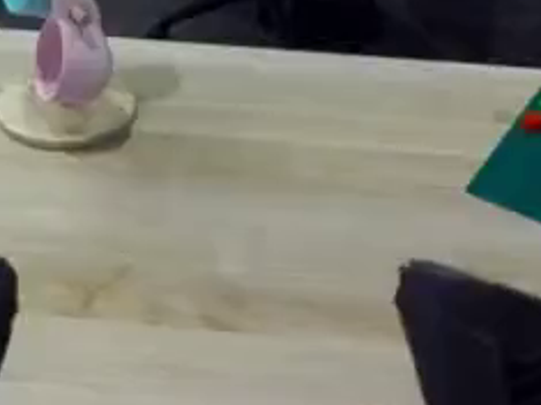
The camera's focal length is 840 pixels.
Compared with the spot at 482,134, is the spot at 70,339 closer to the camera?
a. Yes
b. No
a
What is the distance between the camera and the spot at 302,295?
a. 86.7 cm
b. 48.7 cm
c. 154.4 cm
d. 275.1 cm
b
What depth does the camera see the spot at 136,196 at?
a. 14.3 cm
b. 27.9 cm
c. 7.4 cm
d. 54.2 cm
d
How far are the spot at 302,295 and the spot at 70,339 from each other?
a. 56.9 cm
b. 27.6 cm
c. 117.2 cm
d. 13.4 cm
d
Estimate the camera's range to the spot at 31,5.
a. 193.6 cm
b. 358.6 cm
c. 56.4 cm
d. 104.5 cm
c
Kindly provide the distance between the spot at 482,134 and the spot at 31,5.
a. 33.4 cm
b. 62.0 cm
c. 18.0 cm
a
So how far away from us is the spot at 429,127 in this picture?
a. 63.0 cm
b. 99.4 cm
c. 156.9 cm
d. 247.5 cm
a
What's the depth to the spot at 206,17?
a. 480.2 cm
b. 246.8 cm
b
